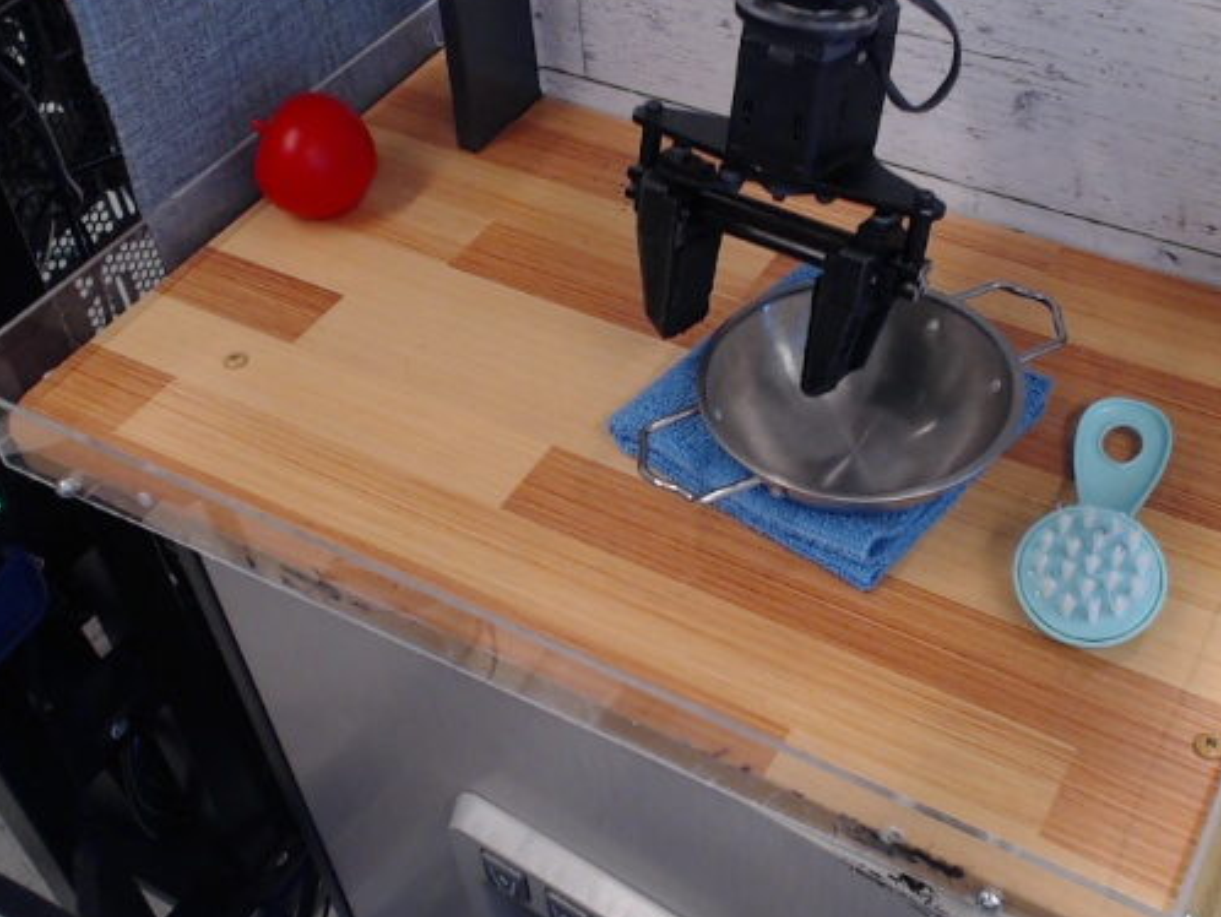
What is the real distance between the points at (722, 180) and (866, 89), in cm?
5.6
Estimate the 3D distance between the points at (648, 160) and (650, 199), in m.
0.017
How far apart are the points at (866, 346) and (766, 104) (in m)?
0.083
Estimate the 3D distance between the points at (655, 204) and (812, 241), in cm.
5.0
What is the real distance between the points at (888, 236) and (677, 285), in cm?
7.6
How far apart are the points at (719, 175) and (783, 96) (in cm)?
5.3
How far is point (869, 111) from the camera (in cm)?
44.0
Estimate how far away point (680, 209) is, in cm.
44.7
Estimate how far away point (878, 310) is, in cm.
44.9
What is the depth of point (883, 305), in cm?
44.8
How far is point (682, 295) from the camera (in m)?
0.470
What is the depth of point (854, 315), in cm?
42.6
